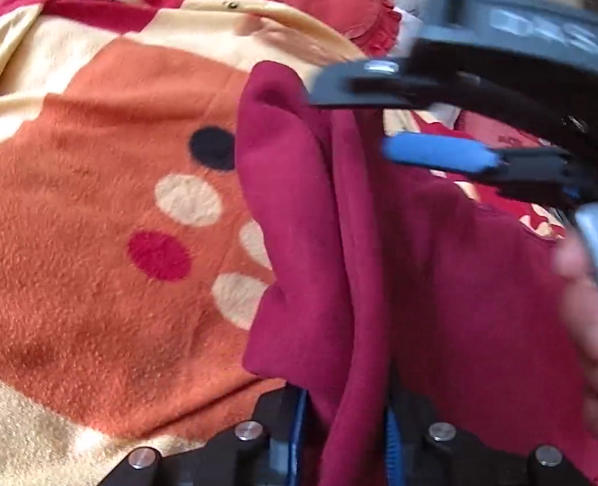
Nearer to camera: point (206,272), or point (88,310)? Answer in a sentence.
Point (88,310) is in front.
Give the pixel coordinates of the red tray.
I can't spot any red tray.
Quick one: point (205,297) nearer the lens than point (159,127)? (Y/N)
Y
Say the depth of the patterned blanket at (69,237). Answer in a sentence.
It's roughly 13 cm from the lens.
